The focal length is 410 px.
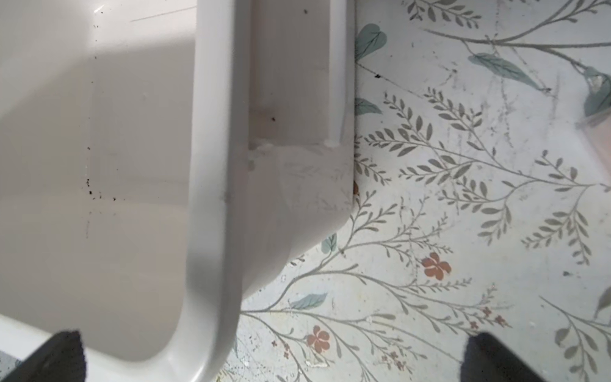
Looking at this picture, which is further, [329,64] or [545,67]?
[545,67]

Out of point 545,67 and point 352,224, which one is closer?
point 545,67

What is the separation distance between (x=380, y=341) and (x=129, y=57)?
0.989ft

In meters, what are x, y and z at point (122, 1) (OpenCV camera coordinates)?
(-0.173, -0.167, 0.354)

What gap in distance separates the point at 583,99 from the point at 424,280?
0.404 ft

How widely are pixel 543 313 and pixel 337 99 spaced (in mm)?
171

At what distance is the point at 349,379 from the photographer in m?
0.28

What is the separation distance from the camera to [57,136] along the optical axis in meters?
0.37

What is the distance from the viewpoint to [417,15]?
0.25 meters

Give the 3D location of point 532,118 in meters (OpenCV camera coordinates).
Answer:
(0.119, -0.038, 0.225)

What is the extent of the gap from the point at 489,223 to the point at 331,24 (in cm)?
15.7

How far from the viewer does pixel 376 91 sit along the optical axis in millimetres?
261

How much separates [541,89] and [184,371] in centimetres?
21.2

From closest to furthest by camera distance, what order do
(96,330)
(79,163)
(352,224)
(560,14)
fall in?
(96,330)
(560,14)
(352,224)
(79,163)

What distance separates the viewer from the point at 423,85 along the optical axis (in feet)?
0.81

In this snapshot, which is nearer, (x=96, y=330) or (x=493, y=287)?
(x=96, y=330)

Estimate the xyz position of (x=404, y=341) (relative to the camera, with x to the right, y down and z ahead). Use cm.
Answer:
(5.6, 8.0, 26.3)

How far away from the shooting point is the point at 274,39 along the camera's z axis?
13.1 centimetres

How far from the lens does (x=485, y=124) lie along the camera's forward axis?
0.23 meters

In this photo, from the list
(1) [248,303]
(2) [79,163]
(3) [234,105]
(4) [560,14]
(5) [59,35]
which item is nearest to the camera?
(3) [234,105]

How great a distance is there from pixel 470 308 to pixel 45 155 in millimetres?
357

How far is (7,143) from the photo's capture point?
330 mm

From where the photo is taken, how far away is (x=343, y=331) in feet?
0.92
